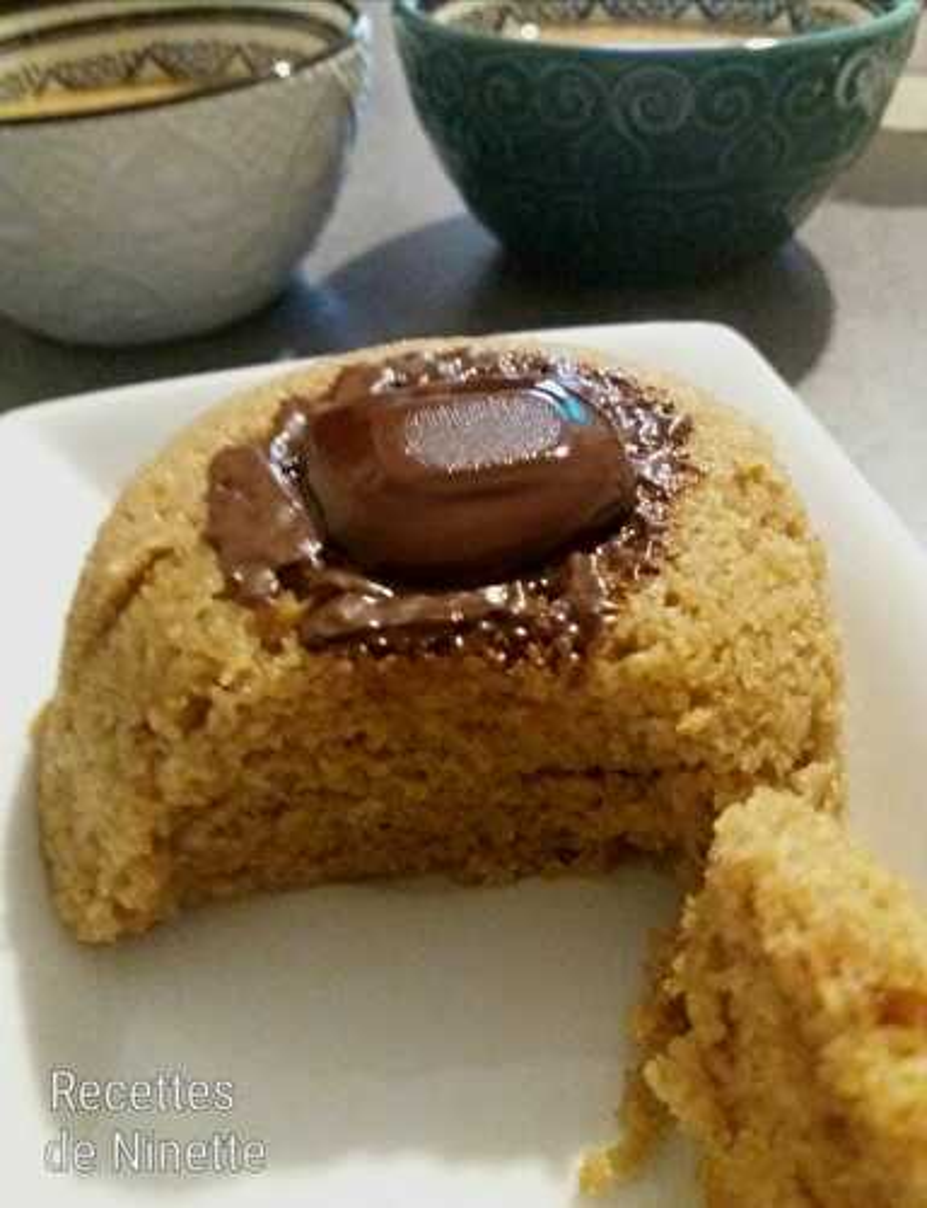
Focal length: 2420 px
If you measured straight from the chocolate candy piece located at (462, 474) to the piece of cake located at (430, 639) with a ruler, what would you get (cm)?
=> 2.0 centimeters
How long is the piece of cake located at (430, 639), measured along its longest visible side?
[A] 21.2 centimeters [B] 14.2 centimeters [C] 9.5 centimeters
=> C
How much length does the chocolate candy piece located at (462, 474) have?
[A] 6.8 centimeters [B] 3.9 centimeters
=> B
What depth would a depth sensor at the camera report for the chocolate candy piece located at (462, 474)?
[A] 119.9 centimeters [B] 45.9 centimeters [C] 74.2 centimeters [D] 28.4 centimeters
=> D
